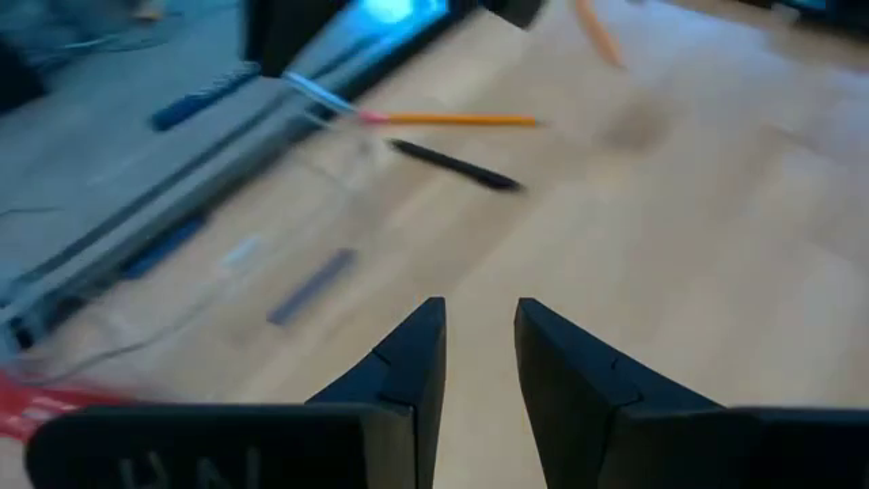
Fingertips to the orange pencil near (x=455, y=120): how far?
15.0 in
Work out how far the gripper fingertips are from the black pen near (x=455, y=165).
12.8 in
